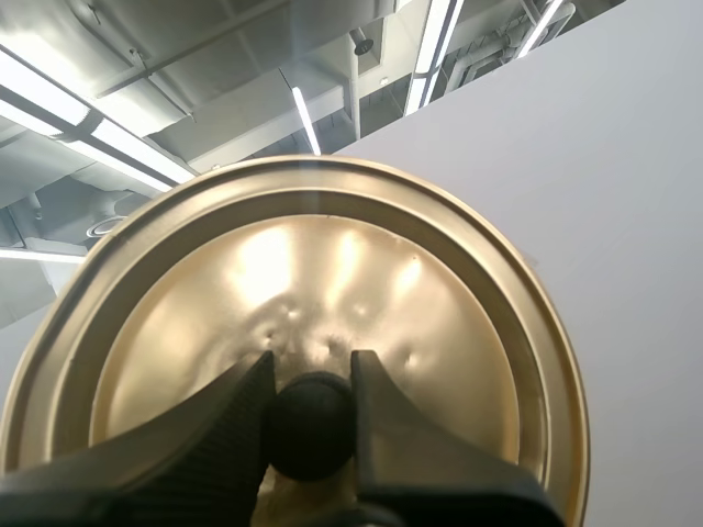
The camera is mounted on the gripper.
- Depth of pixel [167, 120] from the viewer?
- Approximately 2340mm.
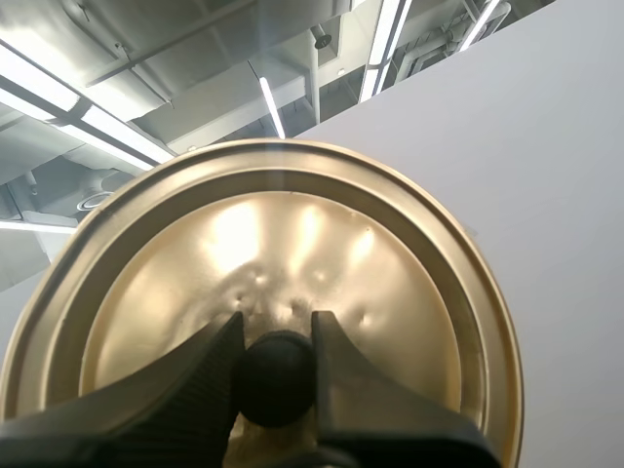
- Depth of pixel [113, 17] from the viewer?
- Approximately 1582mm.
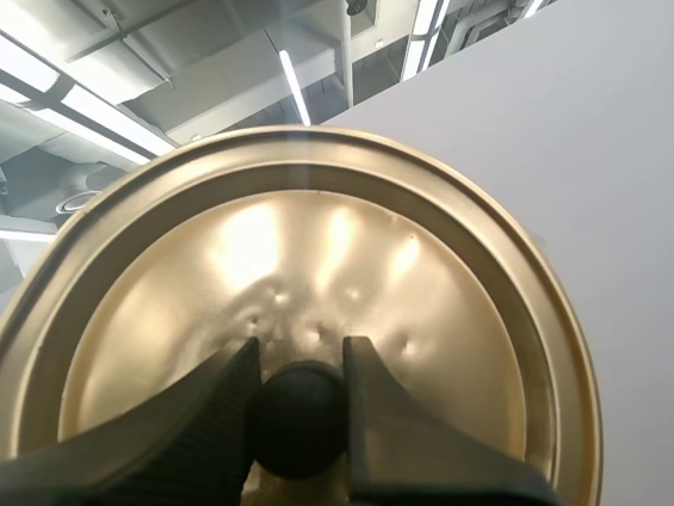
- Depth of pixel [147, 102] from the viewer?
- Approximately 2999mm.
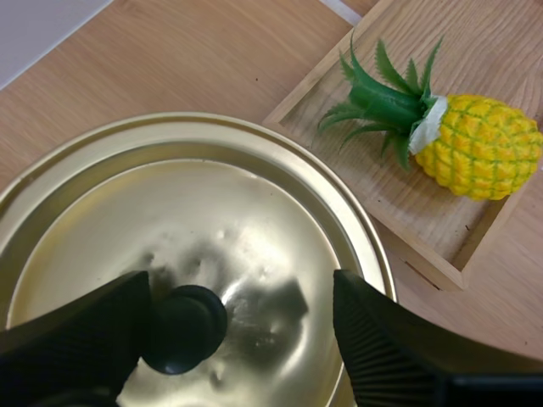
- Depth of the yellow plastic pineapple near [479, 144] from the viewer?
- Approximately 176mm.
